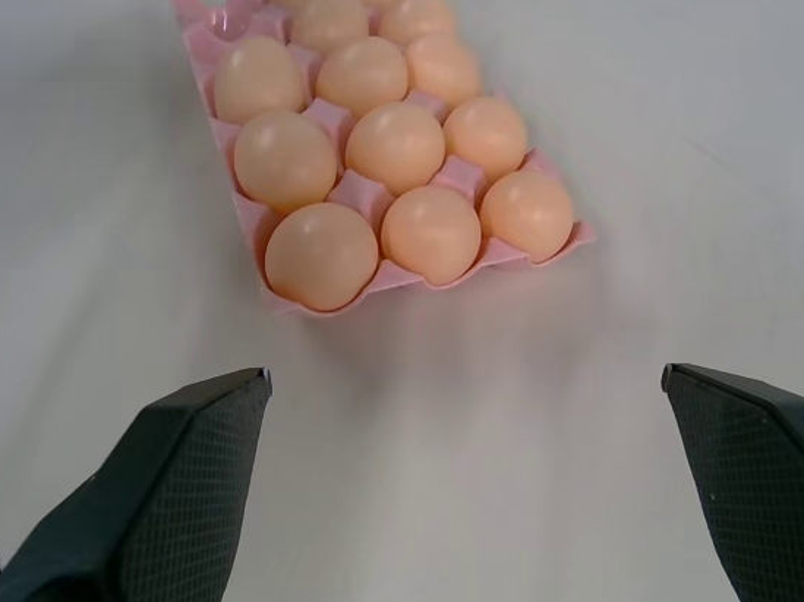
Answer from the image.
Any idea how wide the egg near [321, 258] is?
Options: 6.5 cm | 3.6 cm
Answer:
3.6 cm
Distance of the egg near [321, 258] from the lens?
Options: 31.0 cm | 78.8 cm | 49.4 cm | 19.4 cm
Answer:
19.4 cm
